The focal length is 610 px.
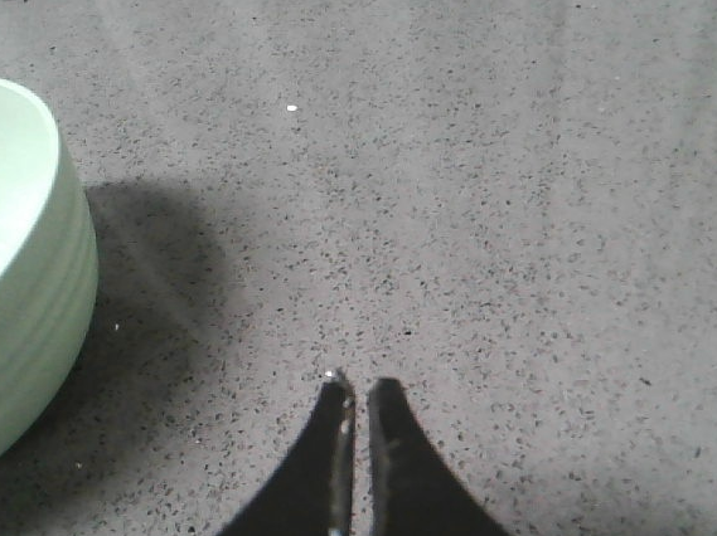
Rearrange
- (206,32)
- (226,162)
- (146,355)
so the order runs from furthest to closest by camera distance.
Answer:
(206,32), (226,162), (146,355)

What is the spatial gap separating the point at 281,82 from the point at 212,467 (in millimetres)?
254

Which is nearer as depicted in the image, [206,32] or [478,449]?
[478,449]

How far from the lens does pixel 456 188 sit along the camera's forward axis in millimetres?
304

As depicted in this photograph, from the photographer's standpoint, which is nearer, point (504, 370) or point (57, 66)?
point (504, 370)

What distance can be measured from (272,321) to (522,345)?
10.6 centimetres

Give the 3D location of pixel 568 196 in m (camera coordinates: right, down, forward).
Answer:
(0.097, -0.033, 0.287)

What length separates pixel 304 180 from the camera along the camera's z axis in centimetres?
32.9

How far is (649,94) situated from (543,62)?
0.06 metres

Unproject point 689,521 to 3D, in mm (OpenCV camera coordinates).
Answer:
(101, 77, 192)

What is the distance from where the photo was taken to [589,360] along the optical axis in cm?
23.2

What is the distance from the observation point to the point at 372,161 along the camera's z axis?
1.079 feet

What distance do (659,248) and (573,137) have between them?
80mm

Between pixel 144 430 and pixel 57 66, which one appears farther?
pixel 57 66

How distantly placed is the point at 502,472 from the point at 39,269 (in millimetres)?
165

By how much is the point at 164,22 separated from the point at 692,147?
38.6 centimetres

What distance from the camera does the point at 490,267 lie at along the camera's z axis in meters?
0.27

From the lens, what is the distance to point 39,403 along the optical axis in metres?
0.22

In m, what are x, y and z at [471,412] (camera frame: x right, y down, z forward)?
(0.042, 0.053, 0.228)

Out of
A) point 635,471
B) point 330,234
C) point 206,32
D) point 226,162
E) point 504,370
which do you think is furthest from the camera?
point 206,32

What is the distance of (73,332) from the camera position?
0.742 ft

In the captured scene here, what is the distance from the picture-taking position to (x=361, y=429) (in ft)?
0.31

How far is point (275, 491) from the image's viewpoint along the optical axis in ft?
0.26
